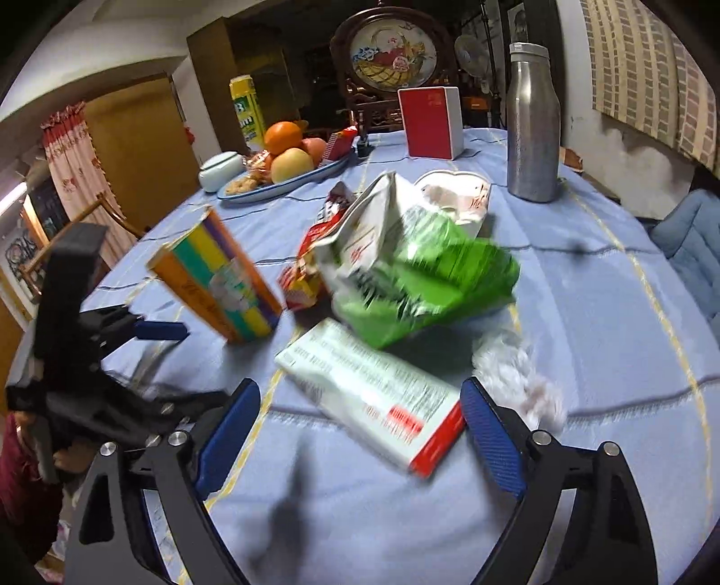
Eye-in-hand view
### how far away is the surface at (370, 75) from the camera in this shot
From where the picture was taken, the surface at (370, 75) is about 450 mm away.

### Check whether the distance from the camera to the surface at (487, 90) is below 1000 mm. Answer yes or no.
No.

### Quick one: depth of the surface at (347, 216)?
In this image, the depth of the surface at (347, 216) is roughly 134 mm.

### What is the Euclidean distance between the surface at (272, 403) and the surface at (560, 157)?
The distance separating the surface at (272, 403) and the surface at (560, 157) is roughly 1544 mm.

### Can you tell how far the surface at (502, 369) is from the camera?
The distance between the lens and the surface at (502, 369) is 117 mm.

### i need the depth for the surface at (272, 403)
The scene depth at the surface at (272, 403) is 162 mm.

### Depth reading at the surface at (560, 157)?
The distance between the lens and the surface at (560, 157) is 960 mm.

